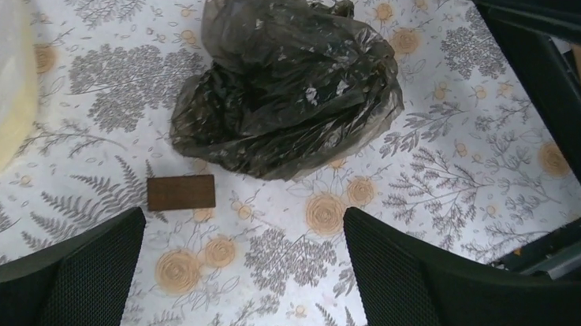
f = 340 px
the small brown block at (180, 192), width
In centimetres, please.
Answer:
about 3.0 centimetres
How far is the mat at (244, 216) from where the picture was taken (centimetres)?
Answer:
about 31.6 centimetres
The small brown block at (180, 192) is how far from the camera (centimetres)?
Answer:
about 30.1 centimetres
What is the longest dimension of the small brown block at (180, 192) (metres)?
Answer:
about 0.059 metres
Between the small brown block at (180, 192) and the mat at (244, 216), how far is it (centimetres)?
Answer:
about 6.3 centimetres
